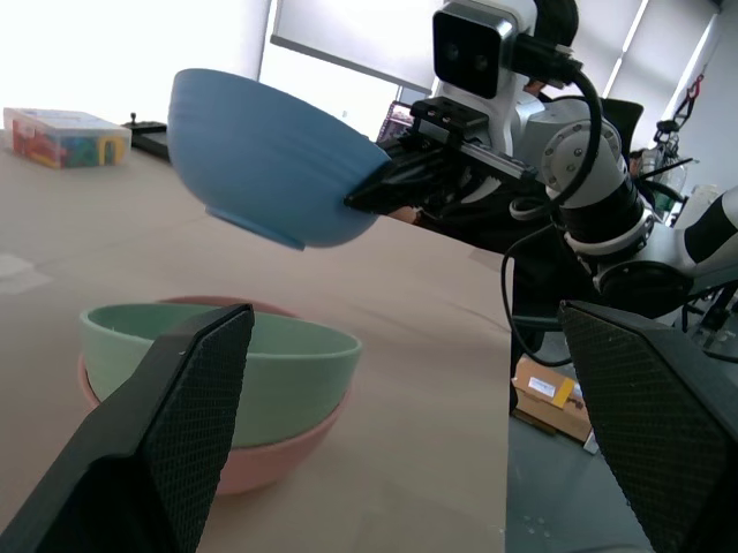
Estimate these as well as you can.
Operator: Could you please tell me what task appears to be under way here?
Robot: A robot arm seems to be stacking or unstacking bowls on a table.
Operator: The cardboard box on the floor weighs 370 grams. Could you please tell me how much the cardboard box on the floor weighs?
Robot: 370 grams
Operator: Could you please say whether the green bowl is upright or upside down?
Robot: It is upright.
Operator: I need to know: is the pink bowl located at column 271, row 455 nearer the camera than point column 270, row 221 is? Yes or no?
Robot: Yes
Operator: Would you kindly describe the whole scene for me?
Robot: A white and black robot arm holds a blue bowl above a table, where a green bowl sits inside a pink one. A clear container of colourful items is at the back left of the table, and a cardboard box is on the floor to the right. Dark gripper fingers are visible in the foreground.
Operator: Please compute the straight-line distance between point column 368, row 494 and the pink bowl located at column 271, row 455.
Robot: Close to 3.5 inches.
